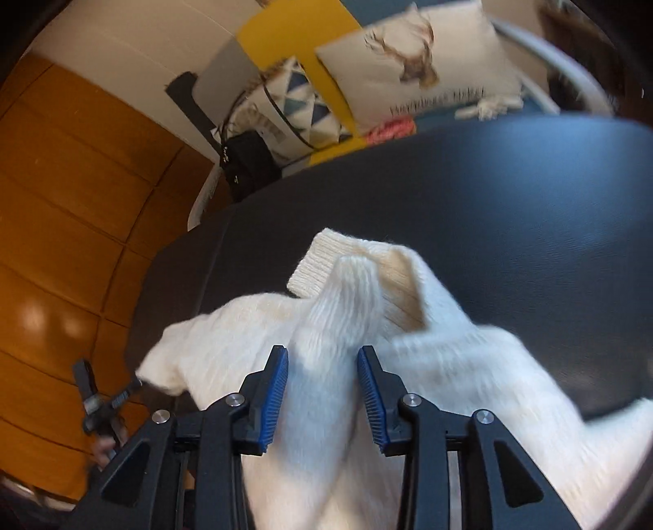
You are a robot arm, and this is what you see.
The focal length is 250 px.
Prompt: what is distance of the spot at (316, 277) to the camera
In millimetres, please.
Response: Looks like 217 millimetres.

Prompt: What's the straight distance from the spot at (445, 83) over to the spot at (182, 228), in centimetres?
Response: Close to 141.1 centimetres.

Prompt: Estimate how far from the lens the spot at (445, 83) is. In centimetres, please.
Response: Approximately 41.3 centimetres.

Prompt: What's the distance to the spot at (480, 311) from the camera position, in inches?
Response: I'd estimate 5.4 inches.

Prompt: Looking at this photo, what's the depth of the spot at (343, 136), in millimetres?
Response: Somewhere near 689 millimetres.

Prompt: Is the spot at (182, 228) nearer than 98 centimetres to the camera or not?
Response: No.

